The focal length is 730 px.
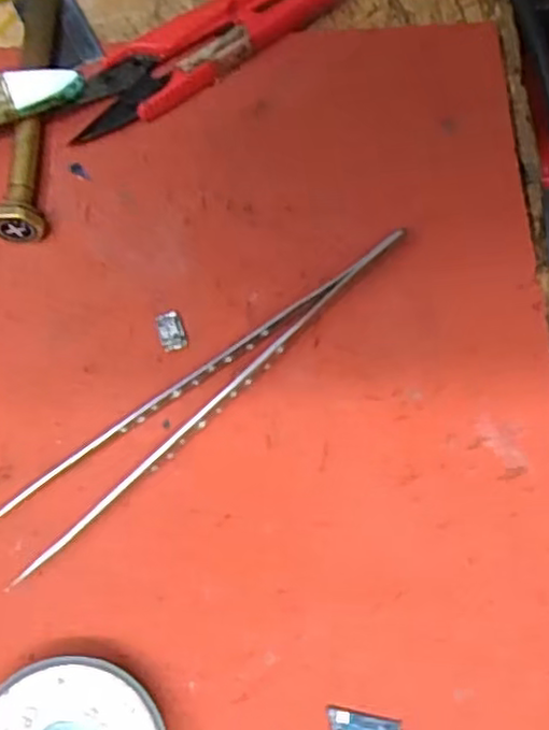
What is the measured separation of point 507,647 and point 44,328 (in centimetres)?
14.6

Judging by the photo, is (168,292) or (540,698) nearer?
(540,698)

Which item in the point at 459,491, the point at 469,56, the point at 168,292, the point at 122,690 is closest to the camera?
the point at 122,690

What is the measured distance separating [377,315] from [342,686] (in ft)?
0.31

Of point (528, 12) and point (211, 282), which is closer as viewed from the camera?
point (211, 282)

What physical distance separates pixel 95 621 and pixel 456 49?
19.8cm

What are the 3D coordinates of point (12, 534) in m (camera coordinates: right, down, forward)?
(-0.066, 0.043, 0.188)

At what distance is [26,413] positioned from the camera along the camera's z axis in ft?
0.65

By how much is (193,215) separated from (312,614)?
4.52 inches

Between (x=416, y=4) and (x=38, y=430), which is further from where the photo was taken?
(x=416, y=4)

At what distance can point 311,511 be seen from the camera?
0.19 m

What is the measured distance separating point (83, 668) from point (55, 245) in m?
0.11

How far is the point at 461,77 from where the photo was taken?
22.7cm

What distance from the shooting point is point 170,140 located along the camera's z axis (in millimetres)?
221

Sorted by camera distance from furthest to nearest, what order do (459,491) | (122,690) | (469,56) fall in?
(469,56), (459,491), (122,690)

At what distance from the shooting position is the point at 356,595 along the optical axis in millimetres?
181

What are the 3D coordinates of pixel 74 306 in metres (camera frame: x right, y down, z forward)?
(-0.056, -0.016, 0.207)

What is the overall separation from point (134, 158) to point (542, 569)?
16.1 centimetres

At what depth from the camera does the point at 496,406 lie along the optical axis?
194mm

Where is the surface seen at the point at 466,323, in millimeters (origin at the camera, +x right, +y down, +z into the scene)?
(53, -12, 202)

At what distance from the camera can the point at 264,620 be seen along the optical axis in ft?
0.59

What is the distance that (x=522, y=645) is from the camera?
6.88 inches

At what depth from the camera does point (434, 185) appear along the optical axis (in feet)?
0.70
